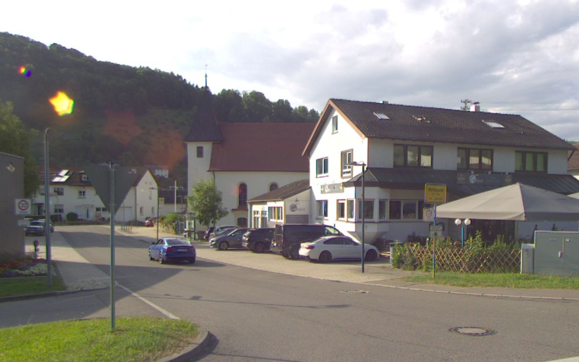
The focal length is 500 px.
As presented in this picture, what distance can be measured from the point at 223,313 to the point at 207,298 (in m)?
2.58

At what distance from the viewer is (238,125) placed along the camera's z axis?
68.4 m

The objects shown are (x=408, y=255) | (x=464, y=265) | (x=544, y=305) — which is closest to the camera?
(x=544, y=305)

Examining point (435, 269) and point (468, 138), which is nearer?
point (435, 269)

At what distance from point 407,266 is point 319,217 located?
16.3 metres

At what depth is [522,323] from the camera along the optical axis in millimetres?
8269

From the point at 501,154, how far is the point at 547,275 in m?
20.2

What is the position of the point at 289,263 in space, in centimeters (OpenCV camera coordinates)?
(0, 387, 2429)

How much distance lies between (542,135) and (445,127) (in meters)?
8.00

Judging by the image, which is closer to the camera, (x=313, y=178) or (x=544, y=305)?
(x=544, y=305)

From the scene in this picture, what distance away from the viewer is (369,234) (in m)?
29.7

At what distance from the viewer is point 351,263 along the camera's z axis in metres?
23.5

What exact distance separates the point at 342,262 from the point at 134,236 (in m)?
31.2

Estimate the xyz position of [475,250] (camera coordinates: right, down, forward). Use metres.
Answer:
(7.30, 2.61, 19.28)

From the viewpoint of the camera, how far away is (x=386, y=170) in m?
30.6

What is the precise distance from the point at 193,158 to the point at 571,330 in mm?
61987

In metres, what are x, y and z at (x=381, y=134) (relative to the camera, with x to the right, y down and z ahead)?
(5.67, -2.70, 30.92)

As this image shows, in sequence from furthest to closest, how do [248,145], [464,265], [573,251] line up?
[248,145]
[464,265]
[573,251]

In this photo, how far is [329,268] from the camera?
21.5 m

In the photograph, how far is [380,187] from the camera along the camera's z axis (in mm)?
29561

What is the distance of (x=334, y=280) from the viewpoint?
17139 mm

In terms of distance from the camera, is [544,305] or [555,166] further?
[555,166]

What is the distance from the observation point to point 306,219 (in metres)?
39.8
